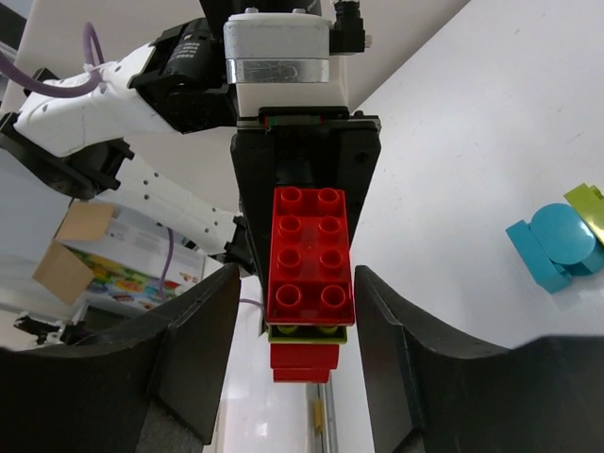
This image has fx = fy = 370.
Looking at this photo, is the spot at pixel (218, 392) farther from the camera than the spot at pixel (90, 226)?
no
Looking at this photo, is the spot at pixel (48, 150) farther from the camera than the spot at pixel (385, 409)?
yes
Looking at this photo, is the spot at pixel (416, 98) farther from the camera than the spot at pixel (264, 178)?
yes
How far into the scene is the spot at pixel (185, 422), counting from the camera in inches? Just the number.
3.3
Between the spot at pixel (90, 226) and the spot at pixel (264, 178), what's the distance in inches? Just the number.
30.4
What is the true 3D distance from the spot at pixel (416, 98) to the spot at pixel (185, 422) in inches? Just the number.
24.6
